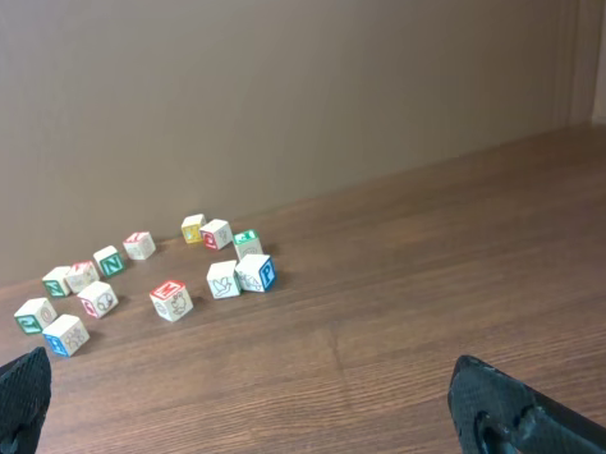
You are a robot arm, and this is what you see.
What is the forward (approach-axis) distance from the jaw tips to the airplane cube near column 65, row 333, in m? approximately 0.273 meters
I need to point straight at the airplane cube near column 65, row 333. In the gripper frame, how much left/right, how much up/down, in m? 0.196 meters left, 0.214 meters down
